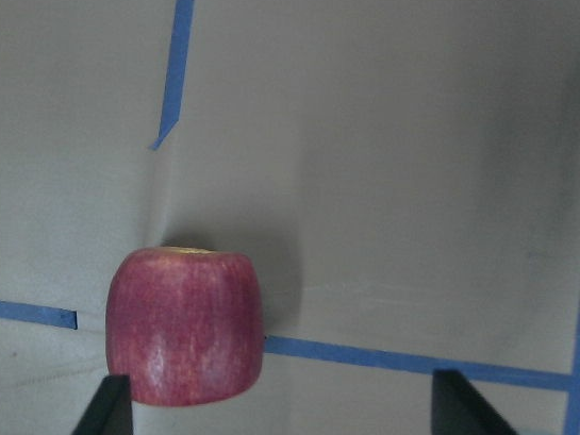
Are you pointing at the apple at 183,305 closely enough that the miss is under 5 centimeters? yes
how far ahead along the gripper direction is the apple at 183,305 I'd say 5.7 centimeters.
